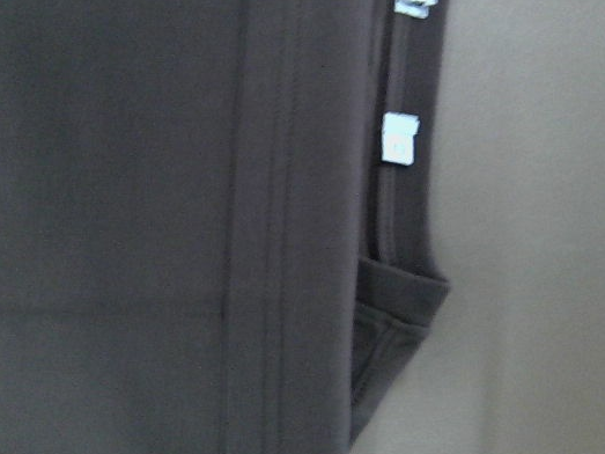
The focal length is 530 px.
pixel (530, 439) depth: 209 mm
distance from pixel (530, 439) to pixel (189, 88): 190 mm
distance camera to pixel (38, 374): 203 mm
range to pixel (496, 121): 211 mm
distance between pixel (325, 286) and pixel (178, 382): 67 mm
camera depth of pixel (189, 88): 208 mm
